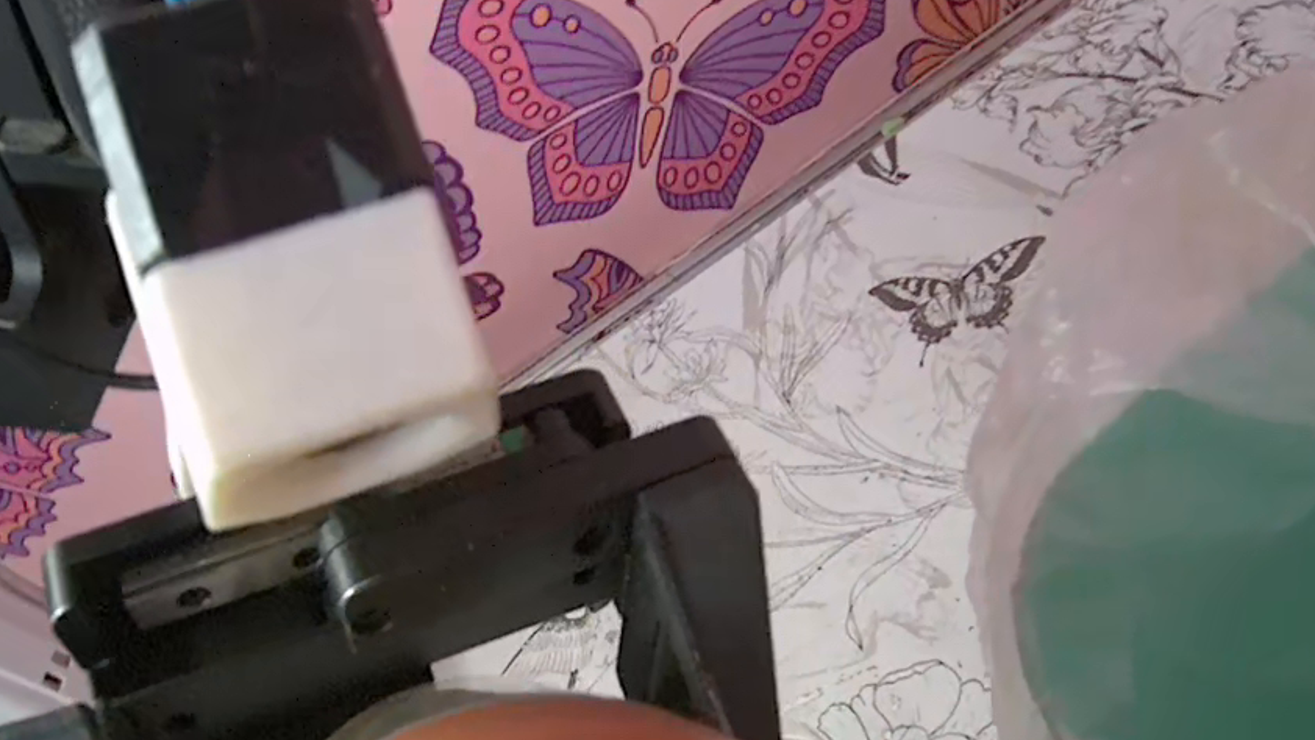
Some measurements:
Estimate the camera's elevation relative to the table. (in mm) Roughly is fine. 454 millimetres
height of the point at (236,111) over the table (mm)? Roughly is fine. 420 millimetres
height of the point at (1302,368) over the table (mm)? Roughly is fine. 254 millimetres
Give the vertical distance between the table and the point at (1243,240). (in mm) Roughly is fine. 267 millimetres
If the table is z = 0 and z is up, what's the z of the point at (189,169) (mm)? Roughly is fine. 420 millimetres
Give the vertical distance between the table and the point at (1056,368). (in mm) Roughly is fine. 268 millimetres
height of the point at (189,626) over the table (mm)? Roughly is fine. 359 millimetres
